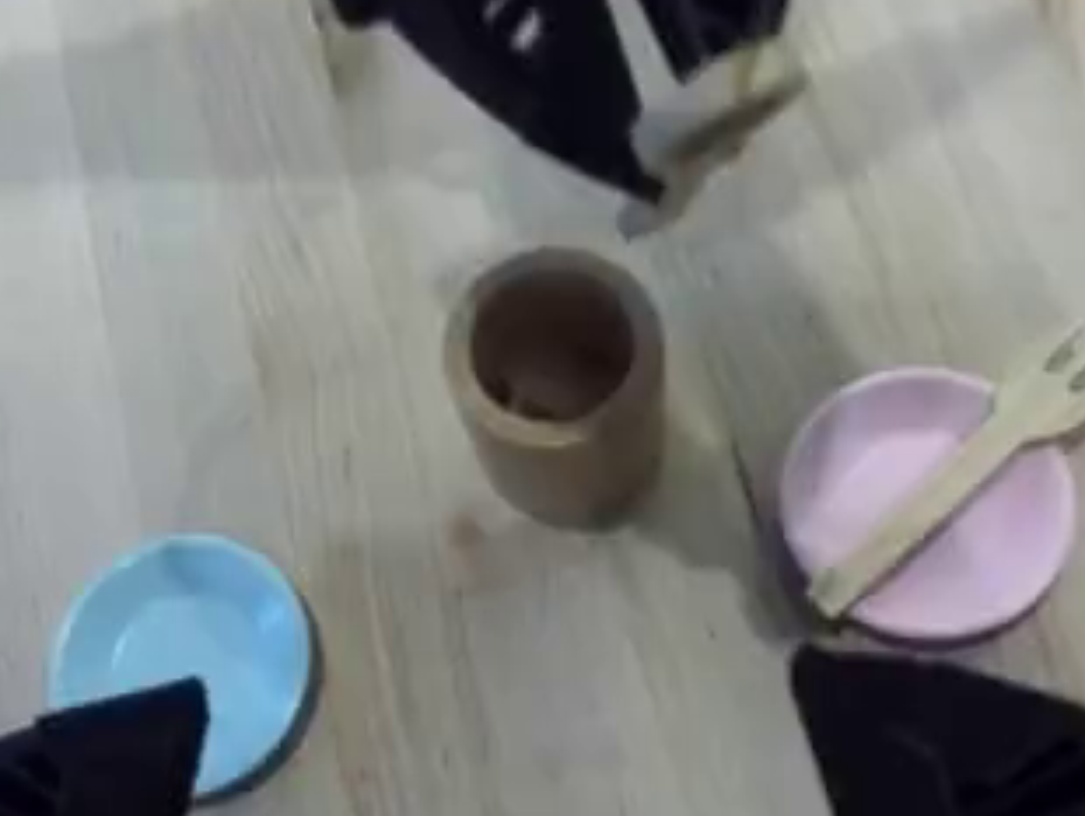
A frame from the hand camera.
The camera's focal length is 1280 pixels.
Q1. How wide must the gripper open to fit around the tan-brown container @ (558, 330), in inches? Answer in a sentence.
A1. Measured across, the tan-brown container @ (558, 330) comes to 2.2 in.

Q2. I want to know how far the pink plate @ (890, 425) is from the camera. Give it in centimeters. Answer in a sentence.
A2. The range from the camera to the pink plate @ (890, 425) is 37.0 cm.

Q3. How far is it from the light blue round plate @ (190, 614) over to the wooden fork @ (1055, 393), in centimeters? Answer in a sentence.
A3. The vector from the light blue round plate @ (190, 614) to the wooden fork @ (1055, 393) has a length of 25.6 cm.

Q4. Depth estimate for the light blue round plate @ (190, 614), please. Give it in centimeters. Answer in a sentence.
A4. The camera is separated from the light blue round plate @ (190, 614) by 38.6 cm.

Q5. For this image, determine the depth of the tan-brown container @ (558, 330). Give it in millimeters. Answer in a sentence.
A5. From where the picture was taken, the tan-brown container @ (558, 330) is about 362 mm away.

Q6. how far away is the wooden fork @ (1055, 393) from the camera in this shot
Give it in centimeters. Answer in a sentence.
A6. Measured from the camera, the wooden fork @ (1055, 393) is 35.3 cm away.

